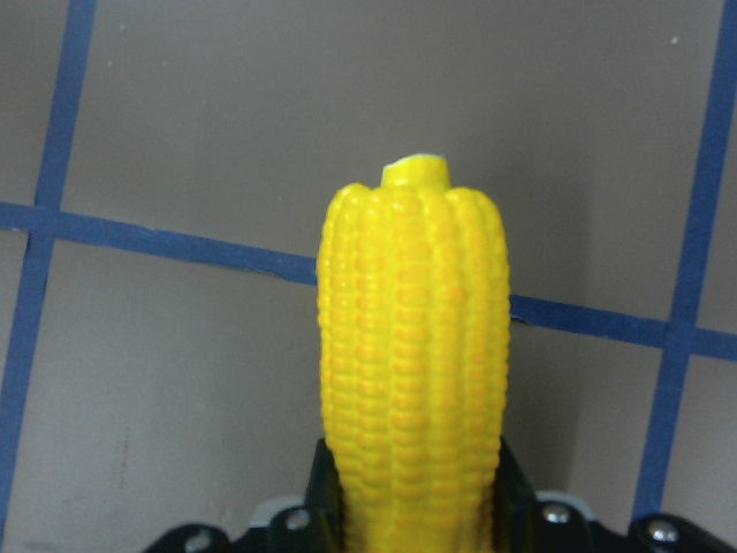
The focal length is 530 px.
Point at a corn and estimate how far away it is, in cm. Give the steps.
Pixel: (412, 270)
Edges: (321, 353), (507, 353)
Span in pixels = 507 - 321 = 186 px
True span: about 4.8 cm
Depth = focal length * true span / span in pixels = 530 * 4.8 / 186 = 13.7 cm
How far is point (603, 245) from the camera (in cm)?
19.1
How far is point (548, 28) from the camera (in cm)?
19.0
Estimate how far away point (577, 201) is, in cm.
19.1
